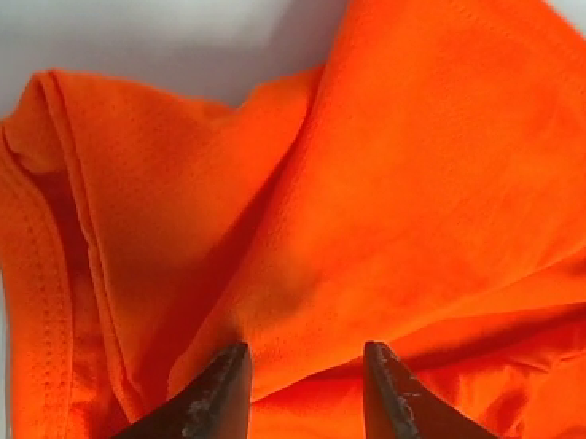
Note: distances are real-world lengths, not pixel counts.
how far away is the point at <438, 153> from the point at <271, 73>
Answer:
Close to 0.056 meters.
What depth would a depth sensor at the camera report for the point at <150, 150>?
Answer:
It's about 0.135 meters away.
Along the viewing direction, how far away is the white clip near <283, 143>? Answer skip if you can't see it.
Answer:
skip
